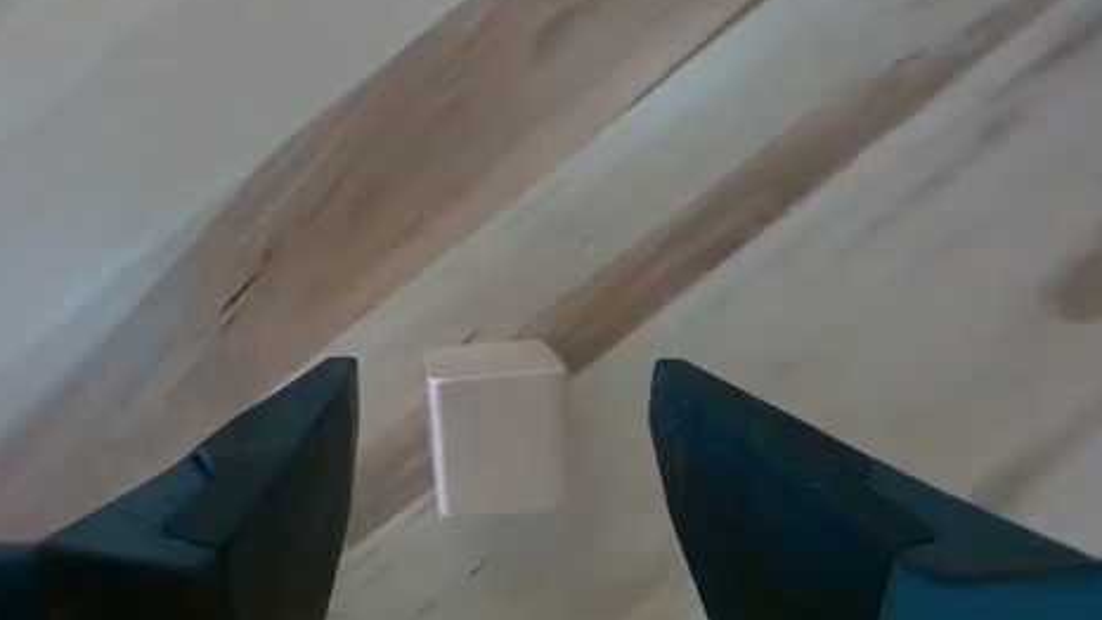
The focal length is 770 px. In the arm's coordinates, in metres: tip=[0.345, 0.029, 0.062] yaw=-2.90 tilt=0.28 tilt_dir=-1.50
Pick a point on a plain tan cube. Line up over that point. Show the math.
Plain tan cube: at (493, 379)
Where the gripper would land: (473, 317)
Error right in the picture: about 0.001 m
Error up in the picture: about -0.011 m
Picture right, in the arm's axes = (cos(yaw), sin(yaw)) = (cos(-2.90), sin(-2.90)) = (-0.971, -0.239)
Picture up, in the arm's axes = (-sin(yaw), cos(yaw)) = (0.239, -0.971)
Move = error right * picture right + error up * picture up = 0.001 * (-0.971, -0.239) + (-0.011) * (0.239, -0.971) = (-0.004, 0.010) m
Target = tip + move = (0.345, 0.029) + (-0.004, 0.010) = (0.341, 0.039) m
Length of the move = sqrt((-0.004)^2 + 0.010^2) = 0.011 m
Lined up before the move (within 0.02 m)? 0.011 < 0.02, so yes
